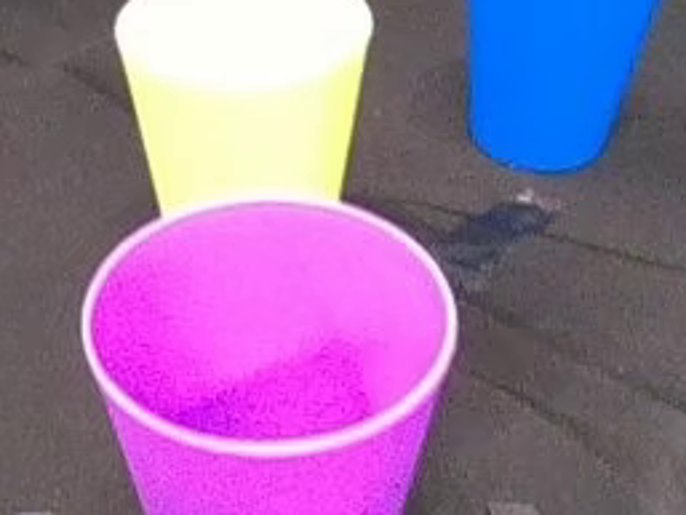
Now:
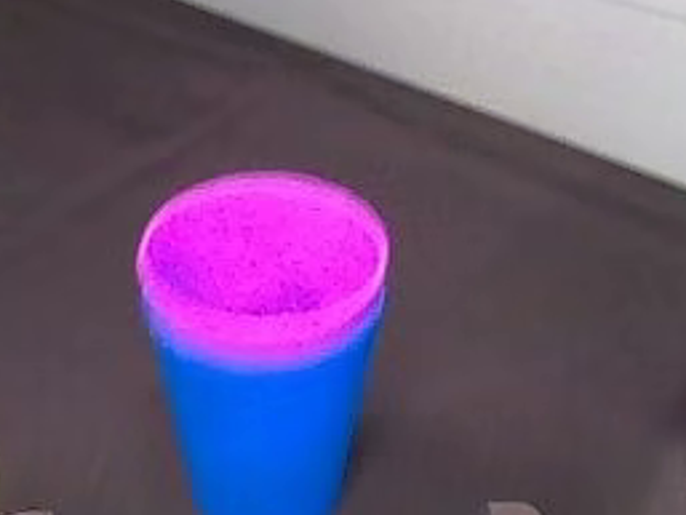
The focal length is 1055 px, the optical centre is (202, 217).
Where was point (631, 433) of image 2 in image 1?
out of view
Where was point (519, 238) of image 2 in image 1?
out of view
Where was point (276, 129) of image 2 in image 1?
out of view
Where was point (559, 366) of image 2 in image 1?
out of view
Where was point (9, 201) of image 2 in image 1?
out of view
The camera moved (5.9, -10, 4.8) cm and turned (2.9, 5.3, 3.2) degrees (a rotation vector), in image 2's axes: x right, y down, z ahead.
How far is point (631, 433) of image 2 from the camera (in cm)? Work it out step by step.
Match in image 1: out of view, so can't triangulate
Estimated depth: about 33.7 cm
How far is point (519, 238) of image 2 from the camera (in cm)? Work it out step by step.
Match in image 1: out of view, so can't triangulate
Estimated depth: about 42.1 cm
